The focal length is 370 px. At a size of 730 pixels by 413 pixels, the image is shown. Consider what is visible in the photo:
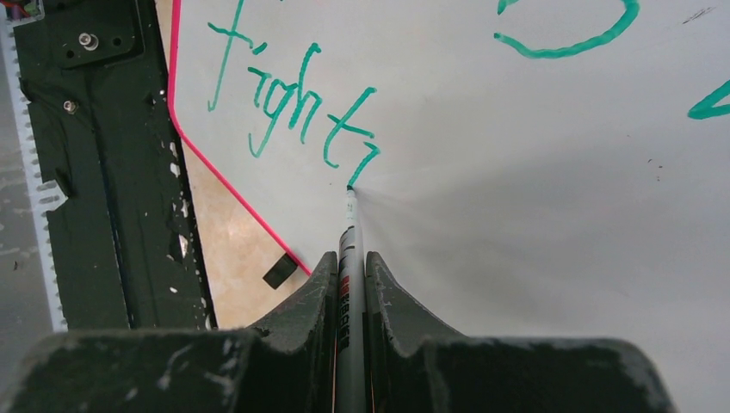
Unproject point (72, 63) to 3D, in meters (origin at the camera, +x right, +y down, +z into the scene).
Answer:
(-0.234, -0.117, 0.294)

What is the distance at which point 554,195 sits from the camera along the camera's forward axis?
0.435ft

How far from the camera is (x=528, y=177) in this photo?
13.5 centimetres

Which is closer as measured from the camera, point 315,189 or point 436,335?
point 436,335

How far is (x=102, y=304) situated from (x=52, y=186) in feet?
0.342

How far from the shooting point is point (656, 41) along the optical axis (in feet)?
0.319

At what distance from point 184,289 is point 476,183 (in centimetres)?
24.7

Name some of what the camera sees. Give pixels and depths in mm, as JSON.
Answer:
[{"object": "white marker", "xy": [349, 249], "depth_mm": 140}]

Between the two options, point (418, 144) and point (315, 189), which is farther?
point (315, 189)

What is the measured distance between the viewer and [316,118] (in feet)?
0.607

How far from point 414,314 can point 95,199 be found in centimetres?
31.2

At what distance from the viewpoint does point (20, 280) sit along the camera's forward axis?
0.297 meters

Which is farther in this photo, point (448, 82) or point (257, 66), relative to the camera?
point (257, 66)

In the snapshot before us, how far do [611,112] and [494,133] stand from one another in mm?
37

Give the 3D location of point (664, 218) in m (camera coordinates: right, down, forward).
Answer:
(0.094, 0.003, 0.116)

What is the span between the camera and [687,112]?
0.330 feet

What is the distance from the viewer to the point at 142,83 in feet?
0.980

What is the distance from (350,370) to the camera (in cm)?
8.2
